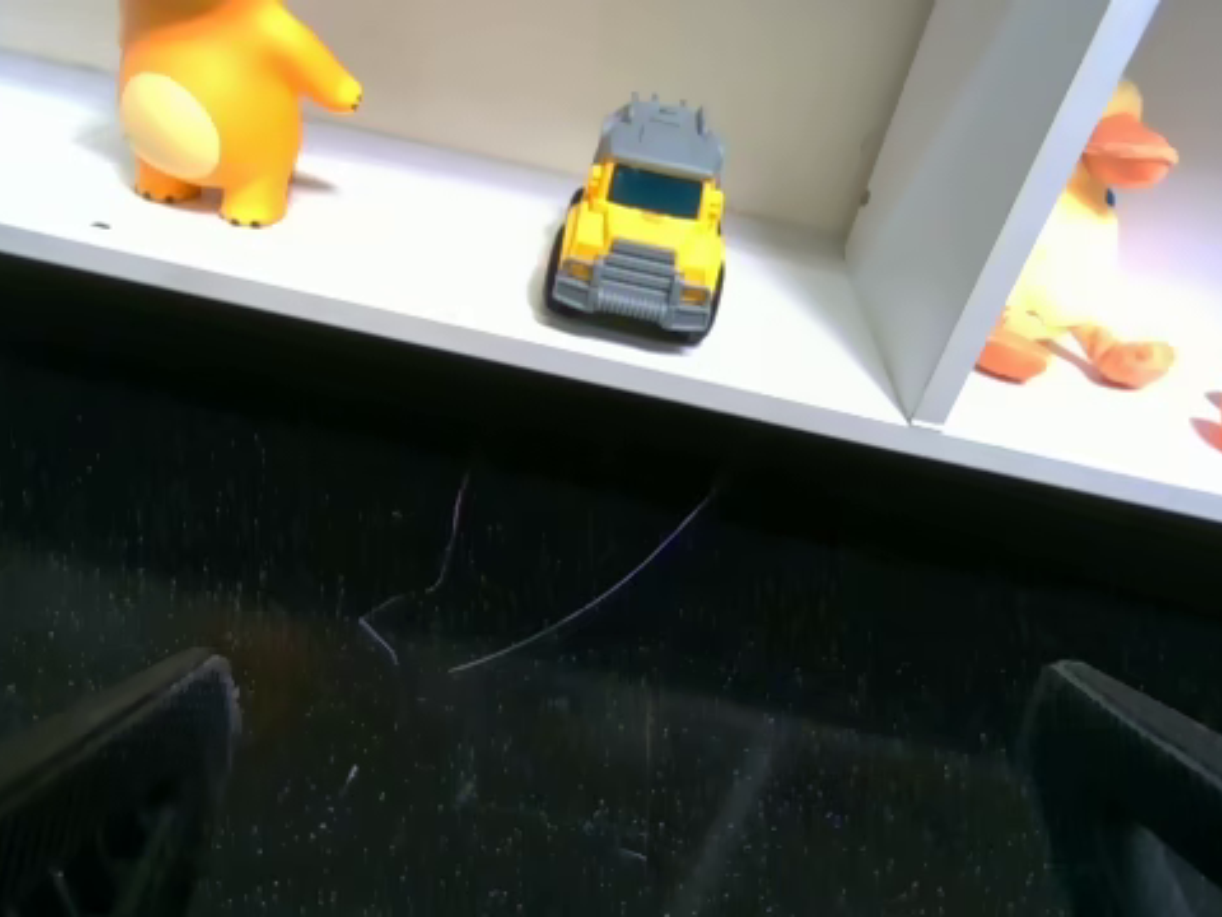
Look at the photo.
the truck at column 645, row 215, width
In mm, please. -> roughly 50 mm
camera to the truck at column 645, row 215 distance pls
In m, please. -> roughly 0.276 m
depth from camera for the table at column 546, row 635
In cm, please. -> roughly 30.1 cm
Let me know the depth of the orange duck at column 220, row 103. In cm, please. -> roughly 28.9 cm
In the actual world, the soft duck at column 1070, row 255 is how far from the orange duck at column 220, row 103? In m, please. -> roughly 0.332 m
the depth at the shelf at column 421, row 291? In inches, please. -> roughly 11.7 in
